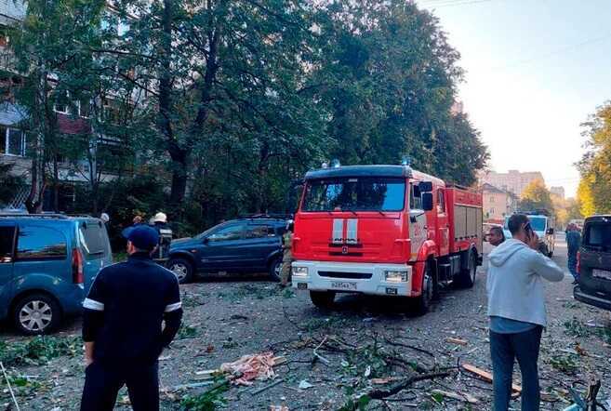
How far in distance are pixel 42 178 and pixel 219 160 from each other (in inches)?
271

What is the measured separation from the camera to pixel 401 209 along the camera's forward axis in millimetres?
8211

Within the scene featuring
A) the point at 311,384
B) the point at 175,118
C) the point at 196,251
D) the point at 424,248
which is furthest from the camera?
the point at 175,118

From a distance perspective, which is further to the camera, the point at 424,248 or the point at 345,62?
the point at 345,62

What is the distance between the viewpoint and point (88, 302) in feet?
10.4

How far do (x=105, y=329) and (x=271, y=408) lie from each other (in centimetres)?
225

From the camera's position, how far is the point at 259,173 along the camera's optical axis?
2142 centimetres

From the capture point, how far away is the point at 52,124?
58.0 ft

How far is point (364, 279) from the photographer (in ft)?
26.6

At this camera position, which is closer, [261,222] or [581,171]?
[261,222]

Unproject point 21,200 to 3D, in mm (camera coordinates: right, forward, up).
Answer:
(-13391, 22875, 241)

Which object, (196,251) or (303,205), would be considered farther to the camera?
(196,251)

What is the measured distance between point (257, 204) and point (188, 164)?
4.65m

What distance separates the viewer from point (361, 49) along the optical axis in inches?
1009

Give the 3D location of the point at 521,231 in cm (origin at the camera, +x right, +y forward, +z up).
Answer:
(186, 417, -22)

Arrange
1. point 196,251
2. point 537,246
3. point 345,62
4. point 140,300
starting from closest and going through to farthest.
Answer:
1. point 140,300
2. point 537,246
3. point 196,251
4. point 345,62

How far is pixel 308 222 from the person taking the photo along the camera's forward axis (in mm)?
8750

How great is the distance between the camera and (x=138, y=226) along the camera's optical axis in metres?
3.51

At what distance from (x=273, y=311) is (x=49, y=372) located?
14.8ft

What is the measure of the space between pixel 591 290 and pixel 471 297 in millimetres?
3576

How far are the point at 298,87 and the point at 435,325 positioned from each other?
16.8 meters

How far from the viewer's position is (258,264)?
557 inches

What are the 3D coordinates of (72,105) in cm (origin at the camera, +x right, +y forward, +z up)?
(-824, 1711, 353)
